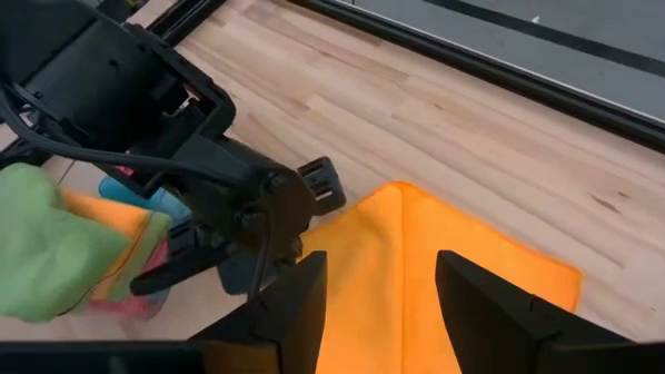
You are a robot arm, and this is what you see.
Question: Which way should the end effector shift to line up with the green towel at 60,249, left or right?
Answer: Left.

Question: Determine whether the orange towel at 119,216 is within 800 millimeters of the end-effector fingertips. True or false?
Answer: True.

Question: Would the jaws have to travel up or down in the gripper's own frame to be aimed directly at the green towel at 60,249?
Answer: Down.

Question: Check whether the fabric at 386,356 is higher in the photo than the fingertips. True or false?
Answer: False.

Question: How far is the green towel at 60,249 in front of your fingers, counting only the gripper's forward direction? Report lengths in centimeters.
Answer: 20.3 centimeters.

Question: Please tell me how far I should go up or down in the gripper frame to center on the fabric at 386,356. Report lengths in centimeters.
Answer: Down by 20.8 centimeters.

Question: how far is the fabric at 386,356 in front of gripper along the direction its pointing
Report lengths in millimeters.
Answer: 180 millimeters.

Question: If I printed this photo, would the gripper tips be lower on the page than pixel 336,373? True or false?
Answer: False.

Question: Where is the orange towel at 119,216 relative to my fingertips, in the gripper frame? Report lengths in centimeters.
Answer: Left by 25.8 centimeters, down by 9.1 centimeters and forward by 25.4 centimeters.

